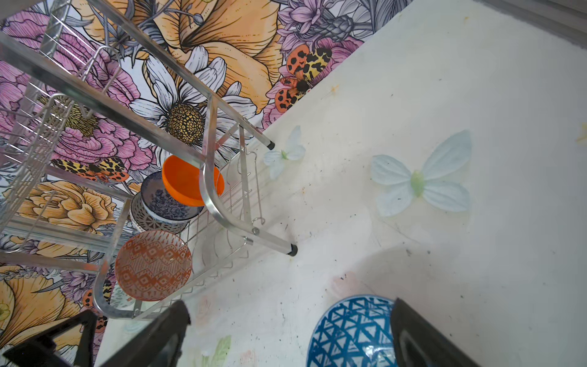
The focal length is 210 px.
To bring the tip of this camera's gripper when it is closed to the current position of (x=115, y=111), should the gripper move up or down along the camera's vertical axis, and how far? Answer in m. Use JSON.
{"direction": "up", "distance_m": 0.119}

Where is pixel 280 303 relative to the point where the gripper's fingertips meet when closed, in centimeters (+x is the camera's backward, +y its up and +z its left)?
(-18.9, -9.1, 0.9)

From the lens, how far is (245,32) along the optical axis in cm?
36.4

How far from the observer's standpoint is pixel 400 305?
0.086m

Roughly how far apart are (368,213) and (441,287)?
97mm

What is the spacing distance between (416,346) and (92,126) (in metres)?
0.643

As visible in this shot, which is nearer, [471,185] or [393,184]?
[471,185]

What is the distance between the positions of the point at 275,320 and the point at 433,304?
0.189m

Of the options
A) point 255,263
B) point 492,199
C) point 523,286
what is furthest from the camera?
point 255,263

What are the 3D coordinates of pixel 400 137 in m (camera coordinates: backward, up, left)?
(-0.265, 0.068, -0.145)

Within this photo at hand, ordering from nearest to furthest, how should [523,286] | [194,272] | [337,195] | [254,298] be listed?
[523,286]
[337,195]
[254,298]
[194,272]

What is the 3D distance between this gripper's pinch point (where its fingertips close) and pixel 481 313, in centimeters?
17.5

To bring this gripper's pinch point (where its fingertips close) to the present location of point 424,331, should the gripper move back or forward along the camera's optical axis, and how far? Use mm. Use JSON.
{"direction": "back", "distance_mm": 24}

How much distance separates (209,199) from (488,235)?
0.862ft

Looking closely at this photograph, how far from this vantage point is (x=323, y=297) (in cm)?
25.0

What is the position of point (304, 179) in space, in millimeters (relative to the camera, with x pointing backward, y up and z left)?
(-346, 23, -27)

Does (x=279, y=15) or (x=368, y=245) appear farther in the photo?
(x=279, y=15)

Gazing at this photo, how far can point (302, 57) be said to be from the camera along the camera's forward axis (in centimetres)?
40.9

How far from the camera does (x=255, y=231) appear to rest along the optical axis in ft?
0.804

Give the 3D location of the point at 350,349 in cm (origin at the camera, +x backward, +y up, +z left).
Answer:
(-17.0, -12.0, -5.3)

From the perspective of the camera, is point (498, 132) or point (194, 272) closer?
point (498, 132)

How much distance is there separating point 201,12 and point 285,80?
176mm

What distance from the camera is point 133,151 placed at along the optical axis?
518 mm

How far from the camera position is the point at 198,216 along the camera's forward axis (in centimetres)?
52.1

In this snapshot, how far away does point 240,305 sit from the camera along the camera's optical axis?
0.328 m

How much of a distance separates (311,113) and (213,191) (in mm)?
263

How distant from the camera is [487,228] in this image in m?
0.180
